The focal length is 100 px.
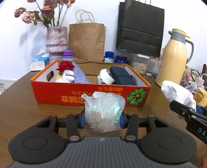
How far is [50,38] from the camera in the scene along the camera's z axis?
404 millimetres

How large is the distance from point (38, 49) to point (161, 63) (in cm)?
77.2

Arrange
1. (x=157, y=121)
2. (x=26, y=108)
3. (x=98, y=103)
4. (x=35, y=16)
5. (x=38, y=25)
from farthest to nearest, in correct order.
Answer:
1. (x=38, y=25)
2. (x=35, y=16)
3. (x=26, y=108)
4. (x=98, y=103)
5. (x=157, y=121)

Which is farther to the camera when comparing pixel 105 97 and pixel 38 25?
pixel 38 25

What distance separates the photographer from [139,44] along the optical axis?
18.00 inches

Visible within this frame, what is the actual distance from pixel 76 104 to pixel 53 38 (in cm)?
38.8

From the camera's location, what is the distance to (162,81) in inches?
16.05

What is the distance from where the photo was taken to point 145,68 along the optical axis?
0.536 meters

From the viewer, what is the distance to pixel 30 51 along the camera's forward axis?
533 millimetres

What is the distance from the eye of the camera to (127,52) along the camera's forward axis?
0.572m

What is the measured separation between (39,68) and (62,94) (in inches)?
14.00

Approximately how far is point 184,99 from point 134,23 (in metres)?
0.456

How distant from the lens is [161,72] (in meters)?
0.405

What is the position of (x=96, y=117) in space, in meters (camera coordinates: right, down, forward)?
(-0.008, 0.037, 0.110)

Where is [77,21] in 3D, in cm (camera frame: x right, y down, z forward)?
(-15.7, -39.7, 47.7)

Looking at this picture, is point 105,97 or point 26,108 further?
point 26,108

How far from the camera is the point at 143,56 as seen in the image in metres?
0.487

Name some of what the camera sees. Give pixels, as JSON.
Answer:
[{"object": "orange cardboard box", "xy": [90, 93]}, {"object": "crumpled clear plastic bag", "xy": [104, 110]}]
